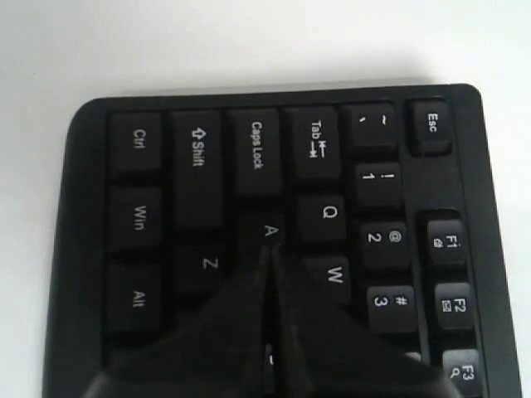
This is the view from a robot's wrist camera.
On which side, left or right, of the fingers is the keyboard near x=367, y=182? Tell me briefly.
Right, judging by the image.
How far must the end effector move forward until its tips are level with the keyboard (centimeters)? A rough figure will do. Tell me briefly.
About 2 cm, forward only.
in gripper-cam coordinates, is the keyboard an up move or a down move? Tell me briefly.
Move the hand up.
